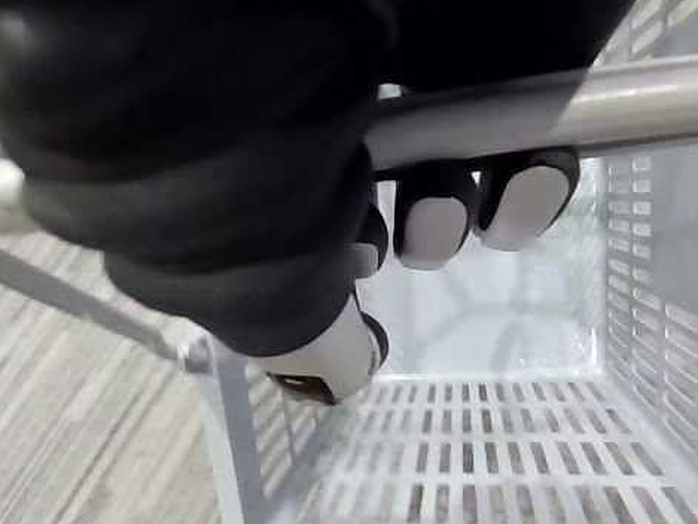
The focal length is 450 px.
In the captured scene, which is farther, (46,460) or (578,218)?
(46,460)

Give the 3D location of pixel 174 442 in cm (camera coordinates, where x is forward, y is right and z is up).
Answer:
(59.4, -23.2, -24.2)

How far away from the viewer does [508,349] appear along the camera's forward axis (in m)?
0.350

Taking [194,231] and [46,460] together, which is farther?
[46,460]

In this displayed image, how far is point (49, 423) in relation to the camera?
25.96 inches

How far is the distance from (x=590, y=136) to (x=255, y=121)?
5.9 centimetres

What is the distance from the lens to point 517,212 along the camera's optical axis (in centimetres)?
9.4

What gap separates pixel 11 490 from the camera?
636 millimetres

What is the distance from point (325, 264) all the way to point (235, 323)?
17 millimetres

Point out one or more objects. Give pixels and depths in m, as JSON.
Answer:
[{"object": "handle", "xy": [654, 101], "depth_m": 0.073}]

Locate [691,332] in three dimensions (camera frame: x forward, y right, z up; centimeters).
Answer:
(22.9, 17.3, -3.6)

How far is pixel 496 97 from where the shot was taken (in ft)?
0.252

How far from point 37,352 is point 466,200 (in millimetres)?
843

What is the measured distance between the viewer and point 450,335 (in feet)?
1.185

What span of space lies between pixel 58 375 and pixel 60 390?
0.083 ft

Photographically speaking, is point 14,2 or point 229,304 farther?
point 229,304

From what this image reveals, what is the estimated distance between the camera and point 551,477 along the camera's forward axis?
27.0 centimetres

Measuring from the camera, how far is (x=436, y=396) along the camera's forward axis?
309 millimetres
